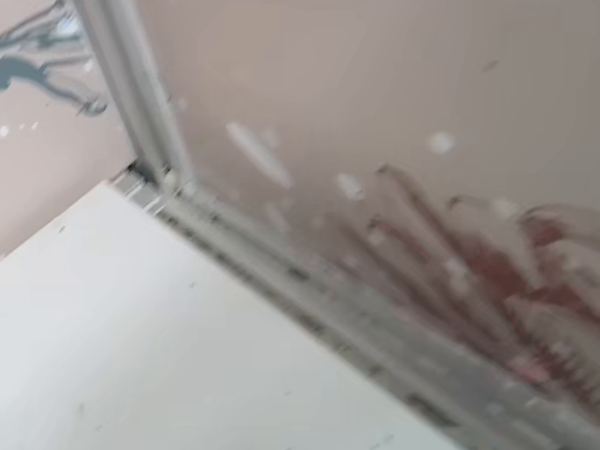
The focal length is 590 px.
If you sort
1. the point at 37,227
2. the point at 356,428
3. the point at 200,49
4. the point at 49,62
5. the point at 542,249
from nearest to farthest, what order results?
the point at 542,249, the point at 356,428, the point at 200,49, the point at 49,62, the point at 37,227

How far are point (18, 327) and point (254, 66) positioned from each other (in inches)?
9.87

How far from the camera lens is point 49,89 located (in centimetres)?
47.7

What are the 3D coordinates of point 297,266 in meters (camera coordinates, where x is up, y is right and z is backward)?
(-0.031, -0.006, -0.489)

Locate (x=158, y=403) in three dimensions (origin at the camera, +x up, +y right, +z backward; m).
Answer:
(-0.105, -0.087, -0.362)

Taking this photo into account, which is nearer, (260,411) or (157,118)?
(260,411)

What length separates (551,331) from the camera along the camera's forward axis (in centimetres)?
34.7

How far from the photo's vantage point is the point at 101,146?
534 millimetres

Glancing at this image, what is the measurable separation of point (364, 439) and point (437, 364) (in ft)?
0.326

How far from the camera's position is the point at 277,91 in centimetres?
38.0

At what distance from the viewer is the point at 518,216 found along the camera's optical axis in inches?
12.20

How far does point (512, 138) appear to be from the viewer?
0.283 m

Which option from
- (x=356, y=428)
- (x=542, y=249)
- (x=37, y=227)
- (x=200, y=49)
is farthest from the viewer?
(x=37, y=227)

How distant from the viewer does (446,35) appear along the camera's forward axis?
270 millimetres

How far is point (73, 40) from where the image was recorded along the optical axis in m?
0.477

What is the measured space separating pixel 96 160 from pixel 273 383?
28.3 cm

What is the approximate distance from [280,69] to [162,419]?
20.7cm

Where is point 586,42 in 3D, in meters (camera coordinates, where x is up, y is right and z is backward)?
(0.053, 0.084, -0.238)

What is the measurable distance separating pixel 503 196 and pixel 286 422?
0.494ft

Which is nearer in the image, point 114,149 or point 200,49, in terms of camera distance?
point 200,49

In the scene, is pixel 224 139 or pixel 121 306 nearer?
pixel 121 306

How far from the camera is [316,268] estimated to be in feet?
1.583

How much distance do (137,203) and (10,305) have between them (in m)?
0.142
